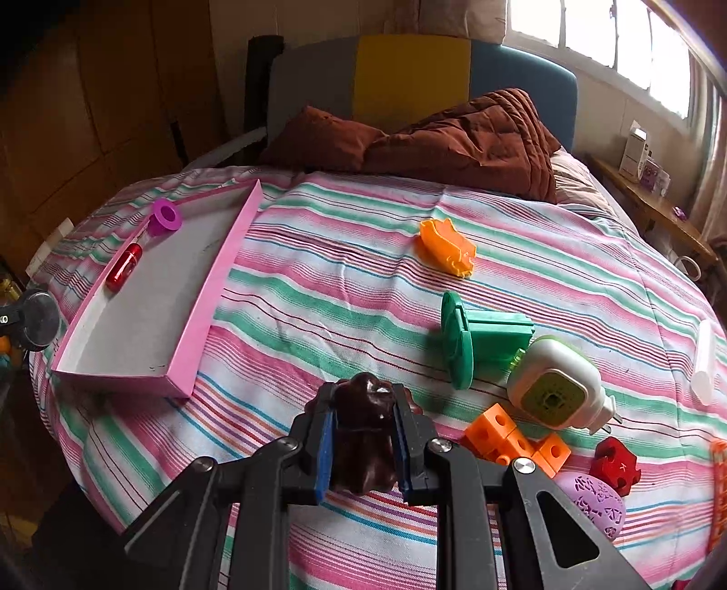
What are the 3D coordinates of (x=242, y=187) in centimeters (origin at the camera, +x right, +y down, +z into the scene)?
(-16.4, -17.9, 33.0)

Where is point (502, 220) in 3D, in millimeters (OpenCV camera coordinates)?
(177, -121, 304)

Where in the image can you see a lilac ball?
(595, 504)

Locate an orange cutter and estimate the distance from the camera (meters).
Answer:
(448, 248), 0.237 meters

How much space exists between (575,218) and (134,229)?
0.742 m

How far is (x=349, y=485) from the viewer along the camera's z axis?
0.109 meters

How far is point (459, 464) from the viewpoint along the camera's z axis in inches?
2.68

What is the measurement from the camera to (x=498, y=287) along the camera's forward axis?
23.3 centimetres

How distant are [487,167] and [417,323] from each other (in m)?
0.295

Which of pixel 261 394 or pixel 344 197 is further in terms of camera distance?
pixel 344 197

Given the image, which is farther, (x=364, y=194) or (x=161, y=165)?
(x=161, y=165)

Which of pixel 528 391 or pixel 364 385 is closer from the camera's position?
pixel 364 385

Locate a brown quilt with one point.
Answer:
(455, 141)

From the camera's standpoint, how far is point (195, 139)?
1010mm

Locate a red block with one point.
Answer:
(616, 465)

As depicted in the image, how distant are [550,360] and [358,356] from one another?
0.121m

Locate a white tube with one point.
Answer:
(704,363)

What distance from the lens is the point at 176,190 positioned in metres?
0.430

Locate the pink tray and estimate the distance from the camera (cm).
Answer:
(200, 318), 18.2 cm

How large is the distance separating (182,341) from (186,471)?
0.119m

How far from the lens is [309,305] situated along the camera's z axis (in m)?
0.218

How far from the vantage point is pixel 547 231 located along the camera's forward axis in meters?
0.293

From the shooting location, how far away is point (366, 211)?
0.313 m
